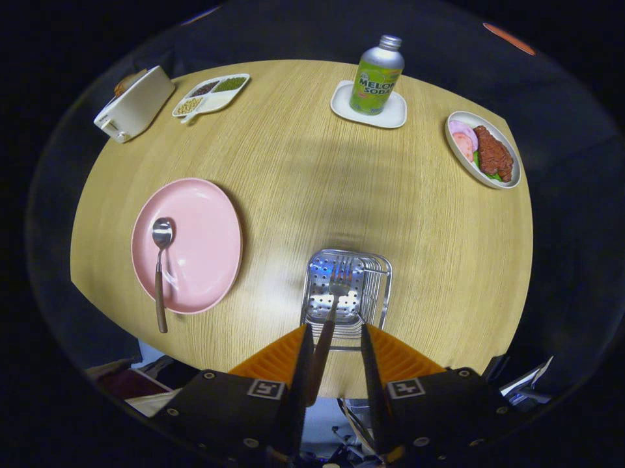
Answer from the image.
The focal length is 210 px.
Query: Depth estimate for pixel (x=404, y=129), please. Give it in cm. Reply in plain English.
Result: Looks like 31.0 centimetres.
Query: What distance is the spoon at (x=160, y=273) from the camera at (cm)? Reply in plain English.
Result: Roughly 24.6 centimetres from the viewpoint.
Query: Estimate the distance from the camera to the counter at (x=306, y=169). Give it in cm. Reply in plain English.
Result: Looks like 29.9 centimetres.
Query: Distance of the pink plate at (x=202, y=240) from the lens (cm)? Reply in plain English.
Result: That's 27.6 centimetres.
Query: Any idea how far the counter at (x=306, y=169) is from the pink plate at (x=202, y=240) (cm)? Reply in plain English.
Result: I get 19.0 centimetres.
